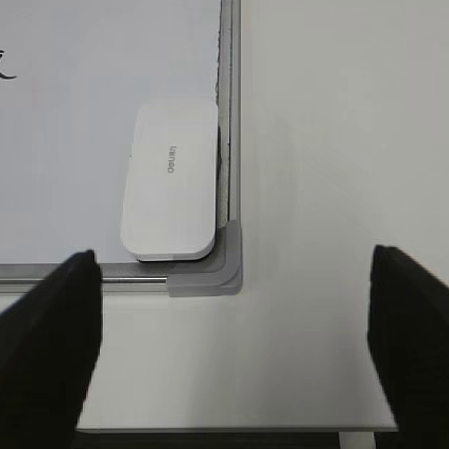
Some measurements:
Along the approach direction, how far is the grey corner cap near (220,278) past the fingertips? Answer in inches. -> Approximately 6.7 in.
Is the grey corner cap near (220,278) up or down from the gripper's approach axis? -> Down.
